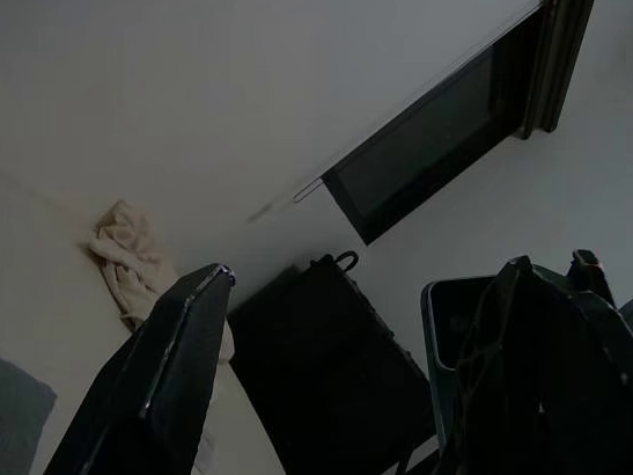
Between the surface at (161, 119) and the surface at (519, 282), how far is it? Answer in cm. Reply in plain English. Going straight from the surface at (519, 282) to the surface at (161, 119) covers 94.0 cm.
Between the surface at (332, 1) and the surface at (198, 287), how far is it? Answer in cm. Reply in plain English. Going straight from the surface at (198, 287) to the surface at (332, 1) covers 98.6 cm.
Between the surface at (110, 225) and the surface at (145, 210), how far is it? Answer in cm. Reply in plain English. Going straight from the surface at (145, 210) to the surface at (110, 225) covers 8.1 cm.
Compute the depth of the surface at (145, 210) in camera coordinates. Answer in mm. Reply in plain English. The surface at (145, 210) appears at a camera distance of 1091 mm.
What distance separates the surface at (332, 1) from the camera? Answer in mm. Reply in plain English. The surface at (332, 1) has a depth from the camera of 943 mm.
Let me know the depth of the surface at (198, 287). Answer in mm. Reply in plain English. The depth of the surface at (198, 287) is 89 mm.
